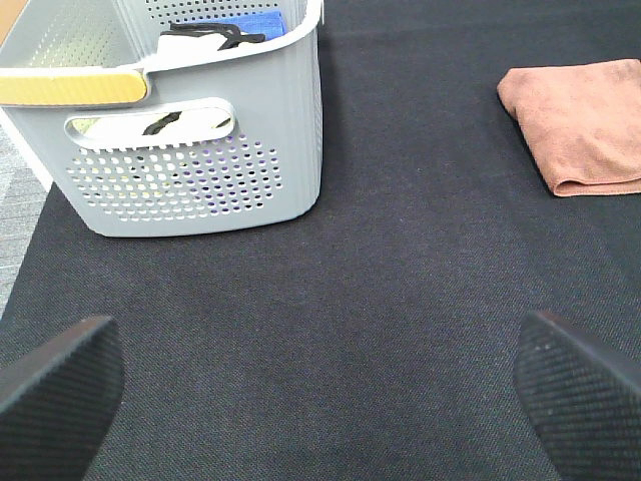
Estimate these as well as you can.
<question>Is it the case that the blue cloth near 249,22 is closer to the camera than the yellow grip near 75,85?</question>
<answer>no</answer>
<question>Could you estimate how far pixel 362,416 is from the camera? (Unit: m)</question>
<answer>0.345 meters</answer>
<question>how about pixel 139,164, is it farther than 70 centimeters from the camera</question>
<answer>no</answer>
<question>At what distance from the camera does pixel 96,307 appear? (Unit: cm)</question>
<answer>42.1 centimeters</answer>
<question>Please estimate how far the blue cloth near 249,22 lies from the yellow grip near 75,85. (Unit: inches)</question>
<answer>13.9 inches</answer>
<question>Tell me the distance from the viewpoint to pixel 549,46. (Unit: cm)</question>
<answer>61.8 centimeters</answer>
